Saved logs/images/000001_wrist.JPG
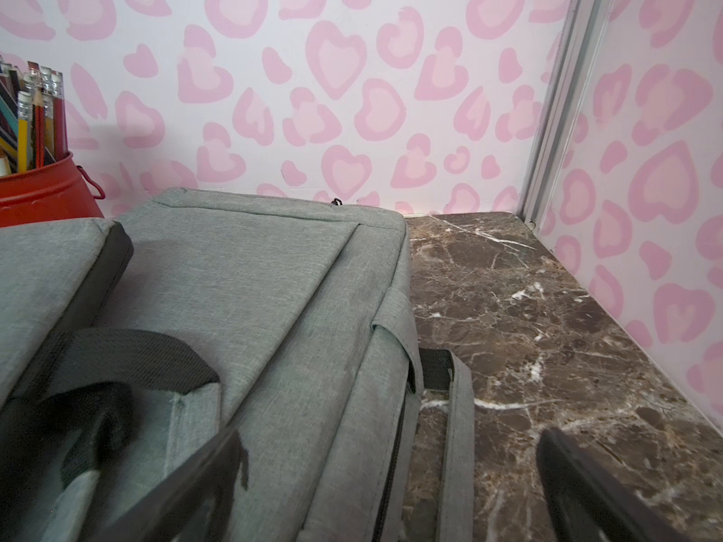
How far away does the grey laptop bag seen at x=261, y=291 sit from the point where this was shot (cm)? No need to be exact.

22 centimetres

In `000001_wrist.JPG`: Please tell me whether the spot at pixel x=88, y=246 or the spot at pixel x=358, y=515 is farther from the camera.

the spot at pixel x=88, y=246

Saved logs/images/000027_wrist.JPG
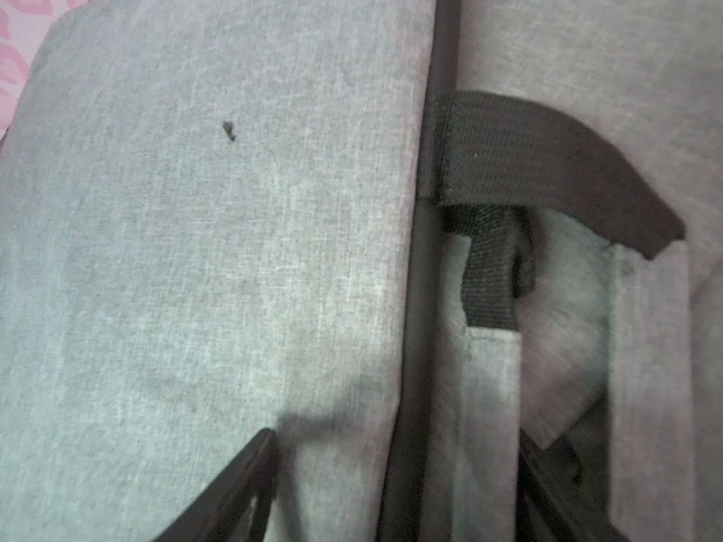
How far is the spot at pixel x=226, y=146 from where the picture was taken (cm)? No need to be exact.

12 centimetres

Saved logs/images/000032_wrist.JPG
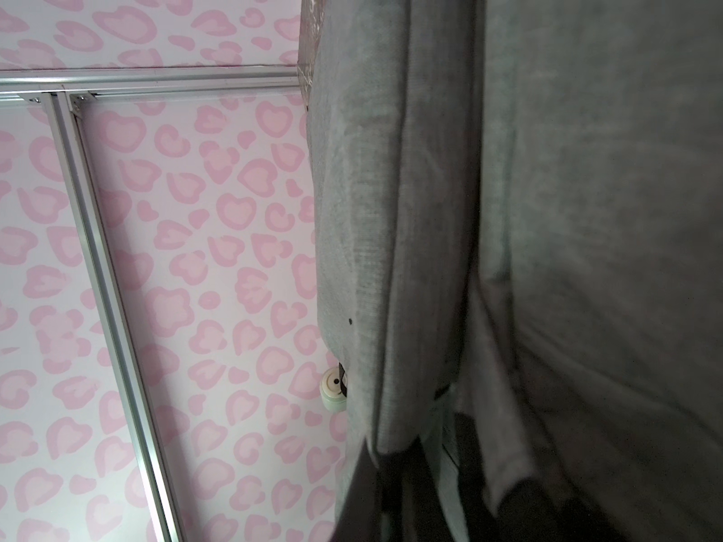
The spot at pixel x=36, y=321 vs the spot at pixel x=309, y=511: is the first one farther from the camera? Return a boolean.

false

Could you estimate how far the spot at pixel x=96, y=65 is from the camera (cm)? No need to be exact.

54 centimetres

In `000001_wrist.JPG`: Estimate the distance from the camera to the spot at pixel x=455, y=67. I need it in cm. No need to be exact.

39 centimetres

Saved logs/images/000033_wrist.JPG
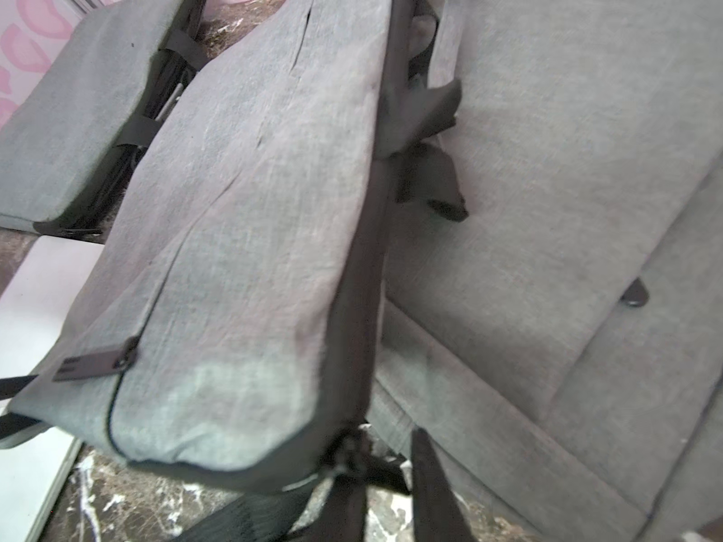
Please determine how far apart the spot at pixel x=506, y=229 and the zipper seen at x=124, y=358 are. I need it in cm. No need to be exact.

17 centimetres

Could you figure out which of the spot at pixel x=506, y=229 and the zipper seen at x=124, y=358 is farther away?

the spot at pixel x=506, y=229

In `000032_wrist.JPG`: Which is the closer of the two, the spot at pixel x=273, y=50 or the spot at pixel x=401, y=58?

the spot at pixel x=401, y=58

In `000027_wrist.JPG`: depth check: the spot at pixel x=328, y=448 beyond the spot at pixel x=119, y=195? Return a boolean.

false

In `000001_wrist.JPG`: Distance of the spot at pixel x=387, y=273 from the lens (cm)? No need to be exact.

24 centimetres

